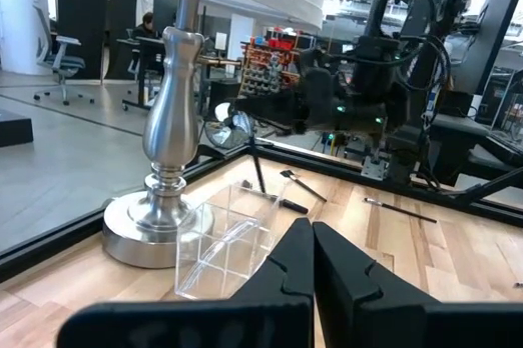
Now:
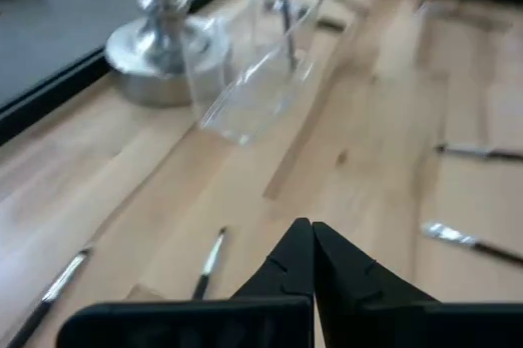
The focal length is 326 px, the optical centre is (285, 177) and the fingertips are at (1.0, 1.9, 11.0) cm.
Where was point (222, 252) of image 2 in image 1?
out of view
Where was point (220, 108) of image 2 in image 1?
[196, 275]
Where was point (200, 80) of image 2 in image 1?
[183, 249]
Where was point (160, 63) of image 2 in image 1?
[150, 230]
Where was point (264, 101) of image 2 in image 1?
[235, 270]
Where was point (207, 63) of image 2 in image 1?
[192, 234]
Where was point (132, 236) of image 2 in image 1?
out of view
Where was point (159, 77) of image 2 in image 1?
[146, 242]
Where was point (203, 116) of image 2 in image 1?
[180, 282]
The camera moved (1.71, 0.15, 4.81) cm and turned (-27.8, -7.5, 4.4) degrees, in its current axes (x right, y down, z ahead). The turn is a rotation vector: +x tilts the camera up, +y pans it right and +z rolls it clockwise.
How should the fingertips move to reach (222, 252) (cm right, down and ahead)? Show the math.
Match in image 1: out of view, so can't triangulate
Depth by eye ~ 22.1 cm
Right of the camera = (x - centre x) * depth / focal length = (222 - 285) * 22.1 / 326 = -4.3 cm
Down from the camera = (y - centre y) * depth / focal length = (252 - 177) * 22.1 / 326 = 5.1 cm
From the fingertips = (right, down, depth) - fingertips = (-4.3, 5.1, 22.1) - (1.0, 1.9, 11.0) = (-5.3, 3.2, 11.1) cm
Would the fingertips close on that exact spot? no
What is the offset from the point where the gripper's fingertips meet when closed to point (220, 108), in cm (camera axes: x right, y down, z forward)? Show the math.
Match in image 1: (196, 275)
Lens distortion: small
Corrected for the turn = (196, 275) rotated by (27.8, 7.5, -4.4) degrees = (244, 117)
Disparity in x = 244 - 220 = 24 px
Pixels from centre = 244 - 285 = -41 px
Depth = (focal length * move right - pixels from centre * move ahead) / disparity = (326 * 1.71 - (-41) * 4.81) / 24 = (557.46 - (-197.21)) / 24 = 754.67 / 24 = 31.4 cm
Right of the camera = (x - centre x) * depth / focal length = (220 - 285) * 31.4 / 326 = -6.3 cm
Down from the camera = (y - centre y) * depth / focal length = (108 - 177) * 31.4 / 326 = -6.6 cm
From the fingertips = (right, down, depth) - fingertips = (-6.3, -6.6, 31.4) - (1.0, 1.9, 11.0) = (-7.3, -8.5, 20.4) cm
Would the fingertips close on that exact spot? no
